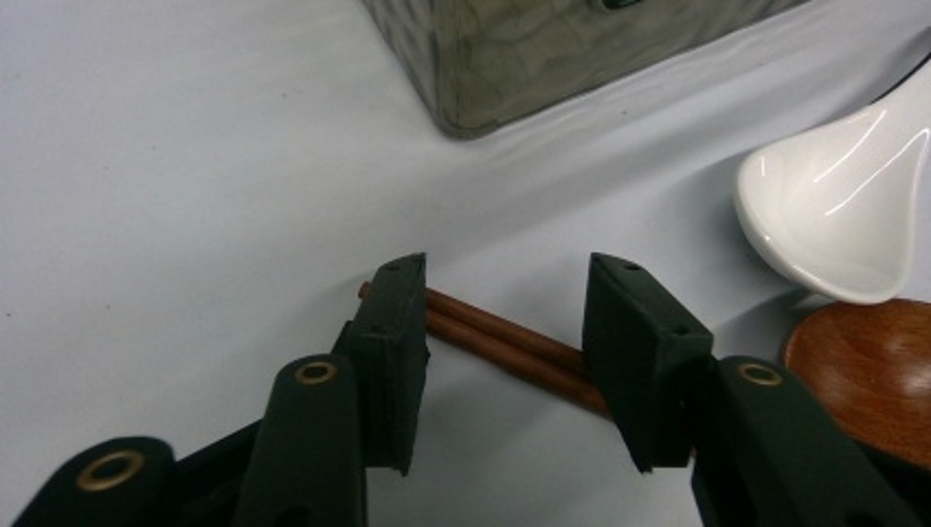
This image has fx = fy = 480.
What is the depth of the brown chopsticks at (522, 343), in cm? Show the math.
Real size: about 1.1 cm
Endpoints: (510, 371), (529, 329)
Size in the image = sqrt((529 - 510)^2 + (371 - 329)^2) = 46 px
Depth = focal length * real size / size in the image = 480 * 1.1 / 46 = 11.5 cm
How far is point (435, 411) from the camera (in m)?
0.110
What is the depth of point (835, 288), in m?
0.098
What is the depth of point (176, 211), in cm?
12.7
